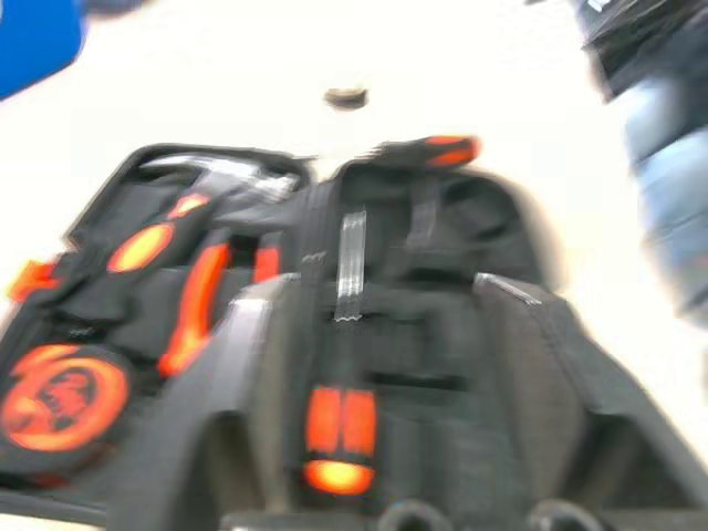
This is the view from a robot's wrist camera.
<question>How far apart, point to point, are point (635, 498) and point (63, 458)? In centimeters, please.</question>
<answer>They're about 20.9 centimeters apart.</answer>
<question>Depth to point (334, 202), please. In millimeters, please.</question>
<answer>Its depth is about 293 millimeters.</answer>
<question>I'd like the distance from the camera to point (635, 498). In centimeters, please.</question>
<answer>Roughly 6.5 centimeters.</answer>
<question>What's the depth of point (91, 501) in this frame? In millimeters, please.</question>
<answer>Around 176 millimeters.</answer>
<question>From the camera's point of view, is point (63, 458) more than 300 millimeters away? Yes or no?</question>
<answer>No.</answer>
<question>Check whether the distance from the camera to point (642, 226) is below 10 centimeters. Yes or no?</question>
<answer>No.</answer>
